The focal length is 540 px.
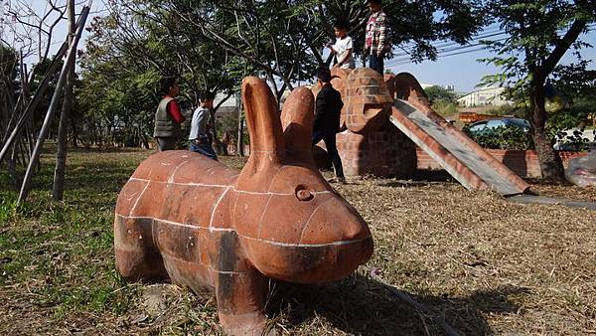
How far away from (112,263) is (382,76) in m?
5.61

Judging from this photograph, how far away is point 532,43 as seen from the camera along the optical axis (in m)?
8.48

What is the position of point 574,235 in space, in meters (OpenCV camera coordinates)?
(2.55, 0.62, 4.99)

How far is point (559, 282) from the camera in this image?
3670 millimetres

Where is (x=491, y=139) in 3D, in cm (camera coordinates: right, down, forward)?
(448, -66, 1254)

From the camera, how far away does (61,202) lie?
648 cm

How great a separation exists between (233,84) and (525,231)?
674 inches

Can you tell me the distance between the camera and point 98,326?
3033 mm

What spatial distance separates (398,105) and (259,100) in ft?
21.0

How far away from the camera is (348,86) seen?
27.0ft

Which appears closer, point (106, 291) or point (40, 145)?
point (106, 291)

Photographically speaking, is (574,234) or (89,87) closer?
(574,234)

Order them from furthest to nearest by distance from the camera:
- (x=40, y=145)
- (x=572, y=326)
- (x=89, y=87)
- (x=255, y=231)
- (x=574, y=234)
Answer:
(x=89, y=87) > (x=40, y=145) > (x=574, y=234) > (x=572, y=326) > (x=255, y=231)

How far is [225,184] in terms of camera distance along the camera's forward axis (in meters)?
2.94

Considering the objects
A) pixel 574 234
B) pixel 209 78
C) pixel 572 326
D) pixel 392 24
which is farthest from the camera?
pixel 209 78

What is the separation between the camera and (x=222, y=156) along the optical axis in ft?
60.3

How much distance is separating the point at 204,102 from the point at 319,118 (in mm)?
1614

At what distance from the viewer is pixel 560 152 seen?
10680mm

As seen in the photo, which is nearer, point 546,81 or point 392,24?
point 546,81

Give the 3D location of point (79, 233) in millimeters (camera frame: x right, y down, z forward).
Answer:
(-2014, 601, 4996)

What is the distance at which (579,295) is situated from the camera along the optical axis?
135 inches

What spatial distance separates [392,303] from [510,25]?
24.5ft

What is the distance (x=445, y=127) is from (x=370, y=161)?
129cm
